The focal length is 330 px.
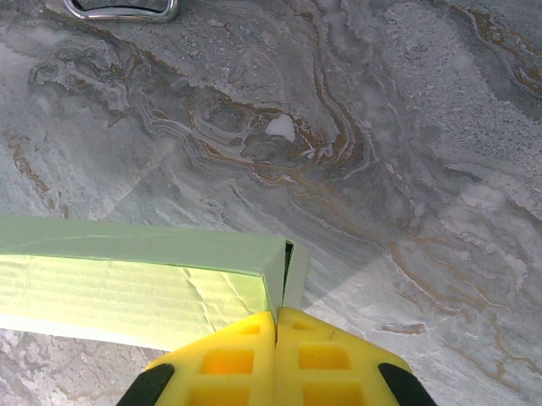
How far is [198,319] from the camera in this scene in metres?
0.101

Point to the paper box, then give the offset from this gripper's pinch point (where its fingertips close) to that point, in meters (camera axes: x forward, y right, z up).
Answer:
[127, 288], offset (0.007, -0.045, 0.009)

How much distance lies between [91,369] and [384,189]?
8.87 inches

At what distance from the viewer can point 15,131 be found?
269 mm

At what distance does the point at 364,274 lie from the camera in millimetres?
201

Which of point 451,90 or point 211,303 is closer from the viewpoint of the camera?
point 211,303

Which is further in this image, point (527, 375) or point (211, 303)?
point (527, 375)

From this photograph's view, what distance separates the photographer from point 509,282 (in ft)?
0.613

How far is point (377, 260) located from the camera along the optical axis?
20.1 centimetres

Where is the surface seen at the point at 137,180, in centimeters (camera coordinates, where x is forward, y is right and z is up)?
(24.0, -9.8, 1.7)

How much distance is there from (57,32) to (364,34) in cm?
25.9

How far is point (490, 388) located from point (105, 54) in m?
0.352

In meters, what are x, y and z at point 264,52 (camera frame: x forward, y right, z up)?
(0.246, -0.006, 0.113)

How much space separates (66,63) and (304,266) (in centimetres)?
25.8

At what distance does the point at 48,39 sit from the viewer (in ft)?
0.932

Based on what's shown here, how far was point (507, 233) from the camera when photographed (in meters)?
0.193

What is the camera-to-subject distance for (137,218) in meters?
0.234
